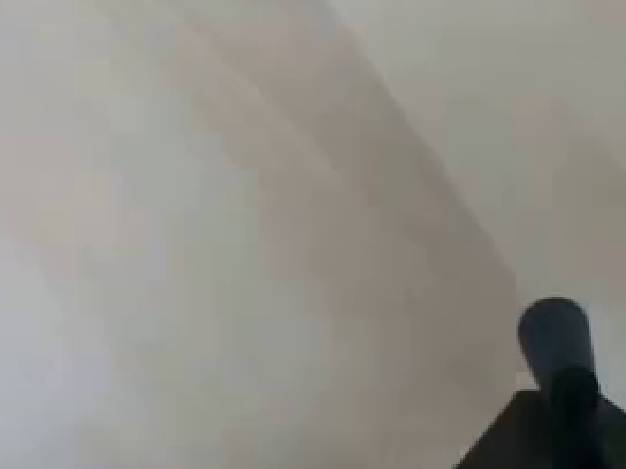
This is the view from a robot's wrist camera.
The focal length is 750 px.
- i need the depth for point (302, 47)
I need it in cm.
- That's 12.2 centimeters.
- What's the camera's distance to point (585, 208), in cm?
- 11.5 centimeters from the camera.
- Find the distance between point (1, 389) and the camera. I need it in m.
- Its depth is about 0.169 meters.
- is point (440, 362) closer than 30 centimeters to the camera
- yes
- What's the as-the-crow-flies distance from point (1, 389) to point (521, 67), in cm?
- Roughly 12.5 centimeters.
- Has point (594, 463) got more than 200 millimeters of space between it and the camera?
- no
